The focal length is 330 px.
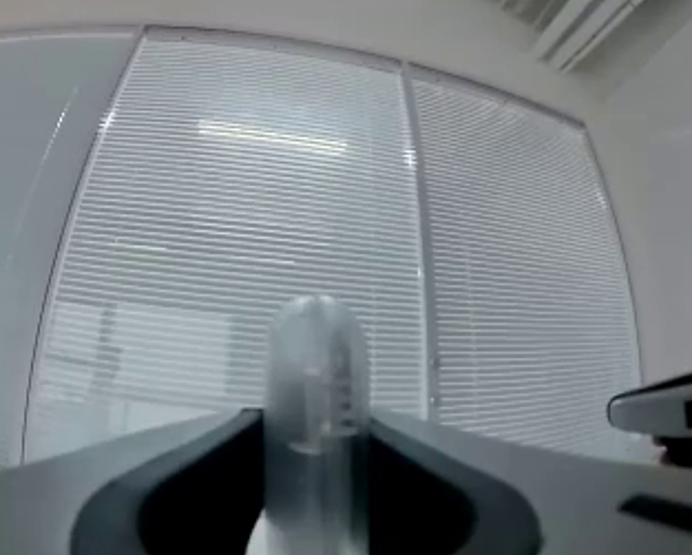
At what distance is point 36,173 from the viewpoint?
67.2 centimetres

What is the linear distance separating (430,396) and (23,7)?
6.902ft

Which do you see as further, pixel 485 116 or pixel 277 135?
pixel 485 116

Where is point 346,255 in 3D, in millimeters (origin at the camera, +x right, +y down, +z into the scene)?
(1, -60, 905)

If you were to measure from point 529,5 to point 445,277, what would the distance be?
192.4cm

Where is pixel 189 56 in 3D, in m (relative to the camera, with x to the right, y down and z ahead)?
(-0.515, -0.755, 0.909)

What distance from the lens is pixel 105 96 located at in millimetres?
785

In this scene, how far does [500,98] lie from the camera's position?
50.93 inches

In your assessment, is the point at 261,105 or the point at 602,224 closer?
the point at 261,105

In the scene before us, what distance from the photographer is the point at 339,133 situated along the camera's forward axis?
998 mm

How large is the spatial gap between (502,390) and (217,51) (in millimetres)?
1435

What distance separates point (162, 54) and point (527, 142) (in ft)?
4.74

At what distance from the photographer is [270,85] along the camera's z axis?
97.0cm

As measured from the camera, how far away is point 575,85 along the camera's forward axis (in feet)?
5.08

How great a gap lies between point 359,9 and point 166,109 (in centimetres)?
95.1

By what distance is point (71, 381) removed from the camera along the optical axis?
24.10 inches

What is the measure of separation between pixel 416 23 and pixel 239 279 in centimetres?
137.6

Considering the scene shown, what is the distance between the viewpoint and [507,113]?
1277 mm

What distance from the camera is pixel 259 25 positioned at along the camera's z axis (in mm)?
1015

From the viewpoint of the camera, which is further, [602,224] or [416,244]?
[602,224]

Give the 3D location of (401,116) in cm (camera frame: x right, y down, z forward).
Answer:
(20.5, -56.2, 109.5)
